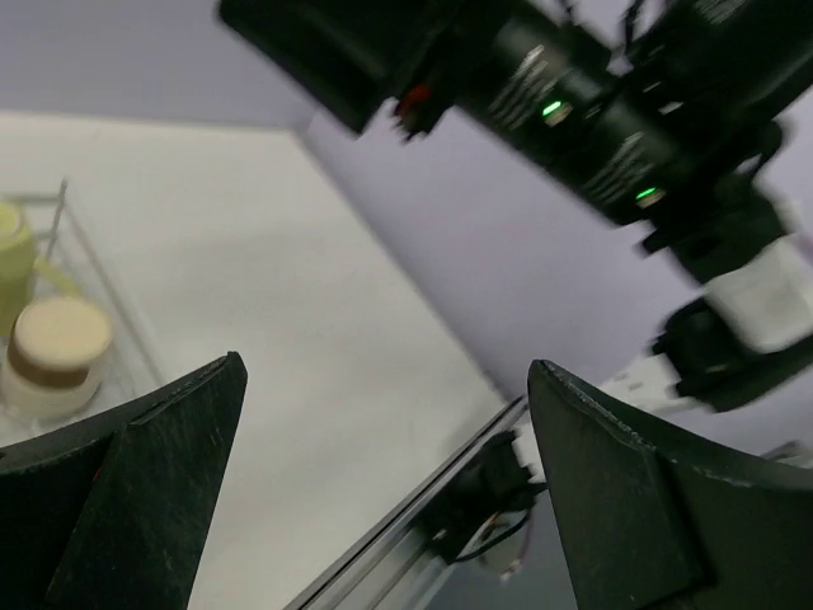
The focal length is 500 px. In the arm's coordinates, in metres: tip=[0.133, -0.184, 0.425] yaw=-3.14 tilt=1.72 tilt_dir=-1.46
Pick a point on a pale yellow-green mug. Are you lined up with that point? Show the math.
Pale yellow-green mug: at (23, 266)
Going straight down, the gripper lands: below the image
Gap right in the image ≈ -0.177 m
Gap up in the image ≈ 0.216 m
Image right, in the arm's axes = (cos(yaw), sin(yaw)) = (cos(-3.14), sin(-3.14)) = (-1.000, -0.002)
Image up, in the arm's axes = (-sin(yaw), cos(yaw)) = (0.002, -1.000)
Move = gap right × image right + gap up × image up = -0.177 × (-1.000, -0.002) + 0.216 × (0.002, -1.000) = (0.177, -0.216) m
New position = tip + move = (0.133, -0.184) + (0.177, -0.216) = (0.310, -0.400) m
Distance to move = √(0.177² + (-0.216)²) = 0.279 m
Lined up (within 0.02 m)? 0.279 ≥ 0.02, so no
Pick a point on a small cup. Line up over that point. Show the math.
Small cup: at (55, 362)
Going straight down, the gripper lands: below the image
Gap right in the image ≈ -0.117 m
Gap up in the image ≈ 0.150 m
Image right, in the arm's axes = (cos(yaw), sin(yaw)) = (cos(-3.14), sin(-3.14)) = (-1.000, -0.002)
Image up, in the arm's axes = (-sin(yaw), cos(yaw)) = (0.002, -1.000)
Move = gap right × image right + gap up × image up = -0.117 × (-1.000, -0.002) + 0.150 × (0.002, -1.000) = (0.117, -0.150) m
New position = tip + move = (0.133, -0.184) + (0.117, -0.150) = (0.250, -0.334) m
Distance to move = √(0.117² + (-0.150)²) = 0.190 m
Lined up before moving (within 0.02 m)? 0.190 ≥ 0.02, so no
